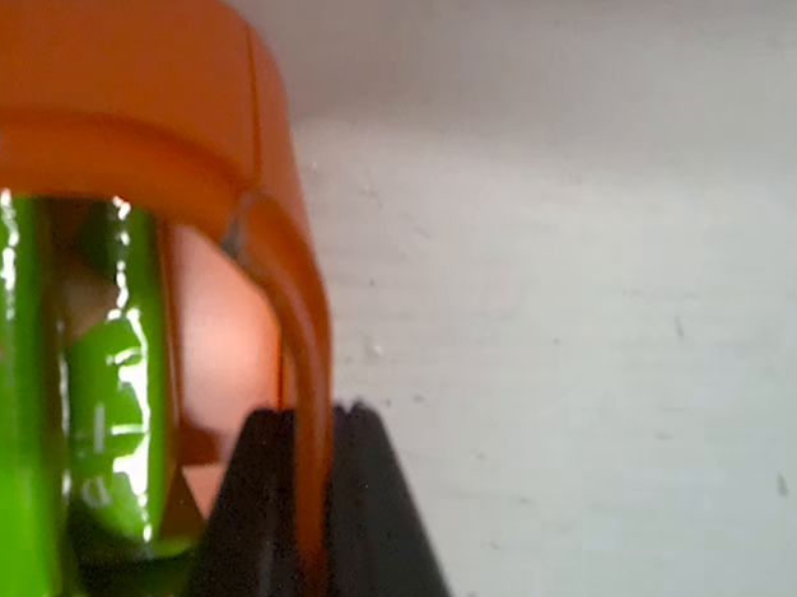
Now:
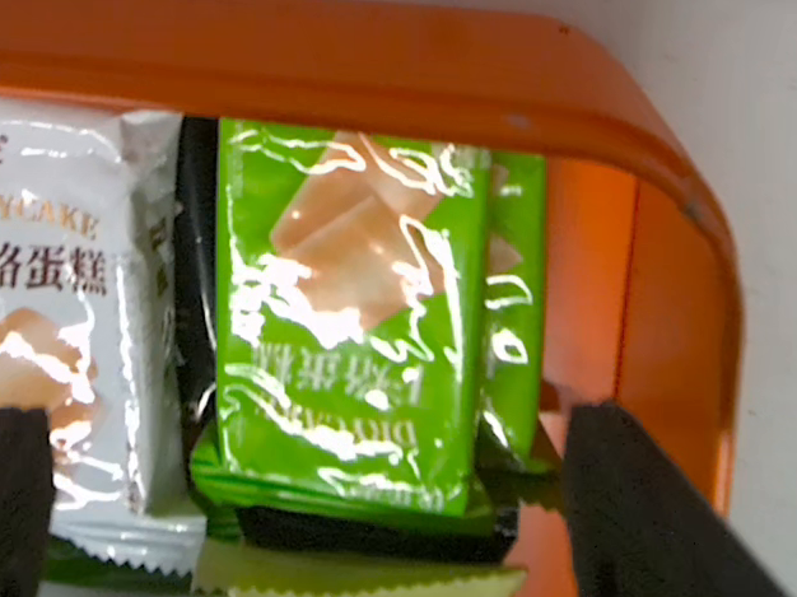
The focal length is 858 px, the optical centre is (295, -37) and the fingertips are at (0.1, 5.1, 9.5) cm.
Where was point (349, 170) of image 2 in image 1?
out of view
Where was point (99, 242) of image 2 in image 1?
out of view
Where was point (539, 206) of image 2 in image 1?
[146, 225]
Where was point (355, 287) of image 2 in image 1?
out of view
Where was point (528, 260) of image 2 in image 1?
[136, 294]
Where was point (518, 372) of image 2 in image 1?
[135, 437]
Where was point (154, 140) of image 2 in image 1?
out of view
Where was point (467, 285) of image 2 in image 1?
[24, 354]
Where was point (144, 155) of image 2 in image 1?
out of view
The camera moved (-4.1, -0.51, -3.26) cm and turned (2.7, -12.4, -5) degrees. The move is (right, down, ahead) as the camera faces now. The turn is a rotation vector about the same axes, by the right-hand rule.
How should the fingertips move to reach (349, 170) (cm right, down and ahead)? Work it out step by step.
In image 1: out of view, so can't triangulate
Depth by eye ≈ 13.3 cm
Right of the camera ≈ 0.8 cm
Down from the camera ≈ 3.0 cm
Offset = (right, down, depth) − fingertips = (0.8, 3.0, 13.3) − (0.1, 5.1, 9.5) = (0.7, -2.1, 3.8) cm
Between the fingers? no
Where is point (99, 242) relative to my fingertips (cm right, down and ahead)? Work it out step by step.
In image 1: out of view, so can't triangulate
Depth by eye ≈ 13.8 cm
Right of the camera ≈ -3.2 cm
Down from the camera ≈ 4.2 cm
Offset = (right, down, depth) − fingertips = (-3.2, 4.2, 13.8) − (0.1, 5.1, 9.5) = (-3.3, -0.9, 4.3) cm
Between the fingers? no
